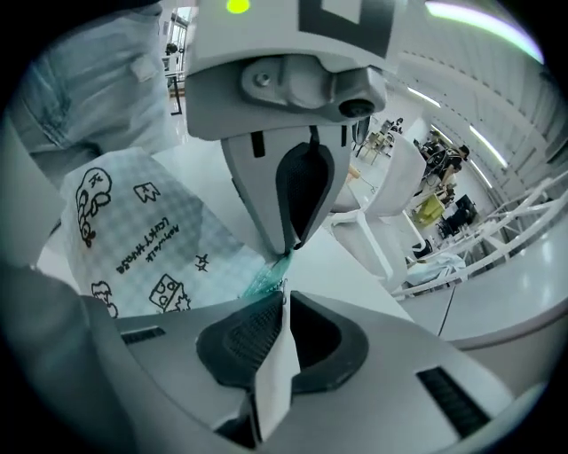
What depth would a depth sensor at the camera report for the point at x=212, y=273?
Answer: approximately 9.0 cm
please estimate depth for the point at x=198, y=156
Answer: approximately 16.1 cm
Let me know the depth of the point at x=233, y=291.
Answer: approximately 8.9 cm
